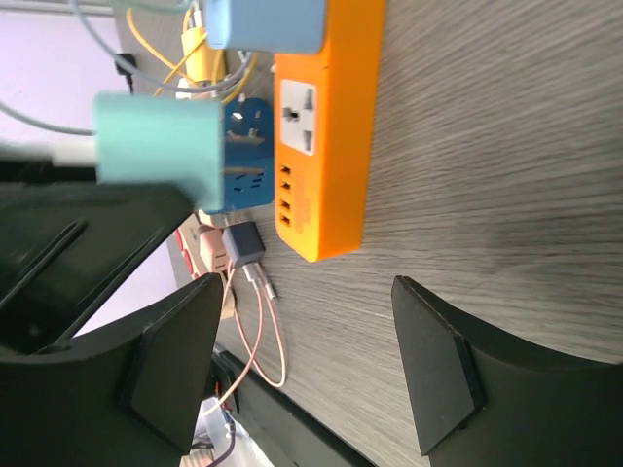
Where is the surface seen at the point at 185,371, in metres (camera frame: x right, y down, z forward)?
(-0.036, 0.039, 0.106)

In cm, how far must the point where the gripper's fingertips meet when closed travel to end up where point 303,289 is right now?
15.4

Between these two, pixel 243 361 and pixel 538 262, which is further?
pixel 243 361

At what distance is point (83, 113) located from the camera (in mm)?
806

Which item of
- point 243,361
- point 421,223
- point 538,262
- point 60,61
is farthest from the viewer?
point 60,61

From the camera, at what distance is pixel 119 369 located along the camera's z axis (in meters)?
0.070

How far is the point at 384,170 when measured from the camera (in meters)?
0.192

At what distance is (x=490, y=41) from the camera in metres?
0.132

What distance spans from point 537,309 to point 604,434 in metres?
0.102

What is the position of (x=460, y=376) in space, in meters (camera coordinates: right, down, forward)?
(0.032, 0.031, 0.081)

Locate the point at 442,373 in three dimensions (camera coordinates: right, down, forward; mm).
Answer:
(32, 34, 92)

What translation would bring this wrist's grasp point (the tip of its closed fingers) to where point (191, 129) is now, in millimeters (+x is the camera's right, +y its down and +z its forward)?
(-39, -53, -20)

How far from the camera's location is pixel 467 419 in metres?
0.078

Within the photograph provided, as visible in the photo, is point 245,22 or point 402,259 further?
point 402,259

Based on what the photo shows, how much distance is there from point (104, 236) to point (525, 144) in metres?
0.152

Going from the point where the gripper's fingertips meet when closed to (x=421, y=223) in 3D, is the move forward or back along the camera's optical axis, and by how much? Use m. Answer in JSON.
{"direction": "forward", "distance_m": 0.029}

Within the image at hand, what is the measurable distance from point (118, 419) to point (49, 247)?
9.1 centimetres

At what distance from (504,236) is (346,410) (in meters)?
0.198

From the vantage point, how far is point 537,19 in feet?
0.386

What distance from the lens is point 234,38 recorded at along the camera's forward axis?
14.1 centimetres

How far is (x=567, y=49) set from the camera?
113mm

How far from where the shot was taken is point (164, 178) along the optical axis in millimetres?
136

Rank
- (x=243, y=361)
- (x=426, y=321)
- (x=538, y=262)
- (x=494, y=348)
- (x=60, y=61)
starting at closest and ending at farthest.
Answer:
1. (x=494, y=348)
2. (x=426, y=321)
3. (x=538, y=262)
4. (x=243, y=361)
5. (x=60, y=61)

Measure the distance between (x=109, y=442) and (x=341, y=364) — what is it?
0.219 m

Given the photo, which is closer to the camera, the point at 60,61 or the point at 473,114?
the point at 473,114

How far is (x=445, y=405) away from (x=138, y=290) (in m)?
0.876

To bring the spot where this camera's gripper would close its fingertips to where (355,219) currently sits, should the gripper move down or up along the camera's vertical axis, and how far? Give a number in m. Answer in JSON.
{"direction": "up", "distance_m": 0.025}
